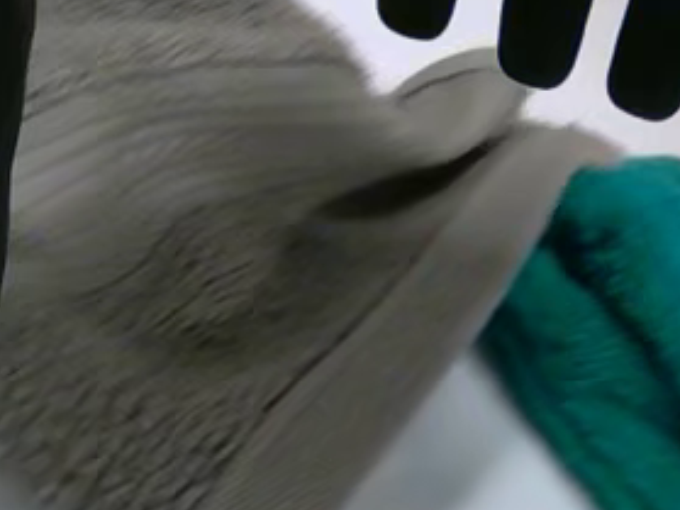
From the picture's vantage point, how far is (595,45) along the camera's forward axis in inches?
20.29

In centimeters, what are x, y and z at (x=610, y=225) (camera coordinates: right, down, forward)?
(6.9, -0.7, 24.4)

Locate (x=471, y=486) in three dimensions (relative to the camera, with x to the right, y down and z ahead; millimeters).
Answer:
(34, 60, 243)

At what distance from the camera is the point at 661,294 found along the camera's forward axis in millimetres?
236

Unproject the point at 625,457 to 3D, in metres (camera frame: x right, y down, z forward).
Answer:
(0.075, 0.053, 0.244)

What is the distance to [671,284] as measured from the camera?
23.6 cm

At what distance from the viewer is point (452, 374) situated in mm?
266

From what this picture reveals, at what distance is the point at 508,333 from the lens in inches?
10.47

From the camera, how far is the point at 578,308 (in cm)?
24.6

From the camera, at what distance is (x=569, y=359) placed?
24.8cm

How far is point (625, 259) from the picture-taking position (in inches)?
9.45

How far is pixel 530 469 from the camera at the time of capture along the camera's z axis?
0.260 m
